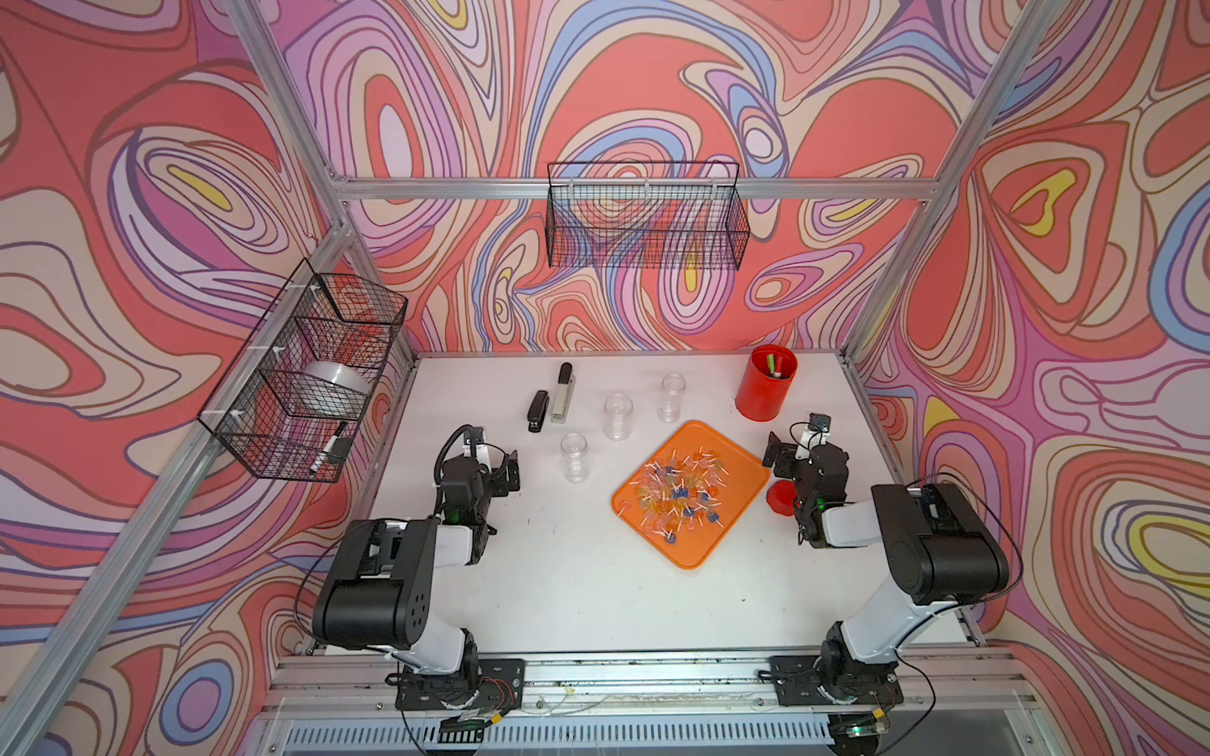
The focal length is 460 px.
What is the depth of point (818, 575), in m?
0.861
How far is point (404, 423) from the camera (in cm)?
109.5
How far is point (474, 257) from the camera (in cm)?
104.9
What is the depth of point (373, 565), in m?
0.515
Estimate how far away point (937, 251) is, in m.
0.957
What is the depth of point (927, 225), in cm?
96.0
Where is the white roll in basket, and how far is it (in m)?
(321, 387), 0.711 m
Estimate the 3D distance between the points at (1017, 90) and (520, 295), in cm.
99.9
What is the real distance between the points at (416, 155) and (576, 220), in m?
0.327
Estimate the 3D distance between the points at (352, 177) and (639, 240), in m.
0.587
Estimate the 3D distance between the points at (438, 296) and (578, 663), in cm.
85.7
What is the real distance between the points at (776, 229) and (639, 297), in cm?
34.2
